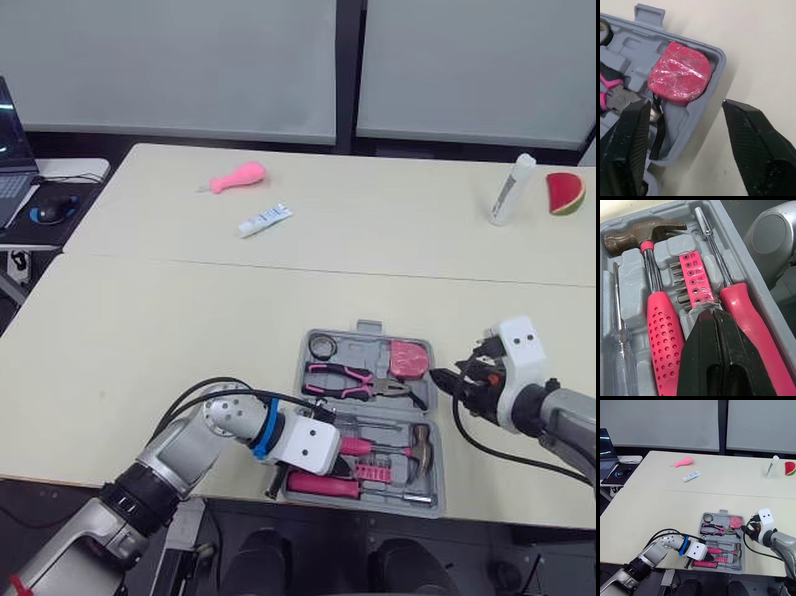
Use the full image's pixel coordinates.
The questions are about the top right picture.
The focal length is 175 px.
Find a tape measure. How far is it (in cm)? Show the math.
Pixel: (680, 73)
Endpoints: (667, 100), (694, 49)
Size in pixels = √((694 − 667)² + (100 − 49)²) = 58 px
Actual size ≈ 5.9 cm
Distance from the camera = focal length × actual size ÷ size in pixels = 175 × 5.9 ÷ 58 = 17.8 cm
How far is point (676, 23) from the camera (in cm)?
21.8
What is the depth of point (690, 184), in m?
0.147
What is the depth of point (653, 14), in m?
0.203
